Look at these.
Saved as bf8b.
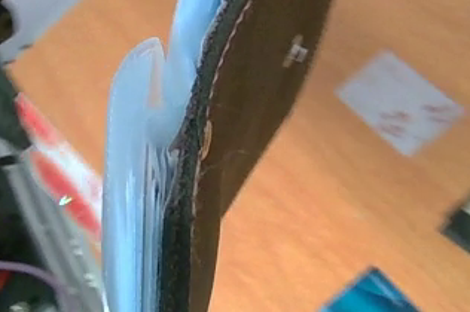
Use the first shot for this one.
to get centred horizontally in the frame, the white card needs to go left.
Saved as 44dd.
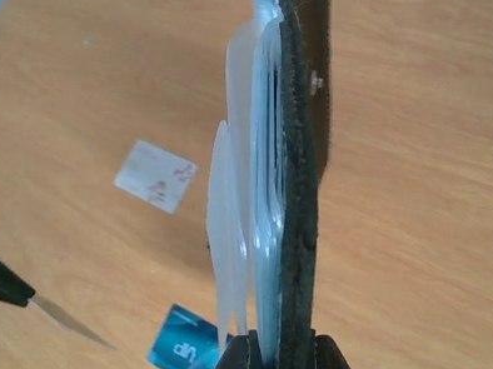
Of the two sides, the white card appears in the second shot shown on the left.
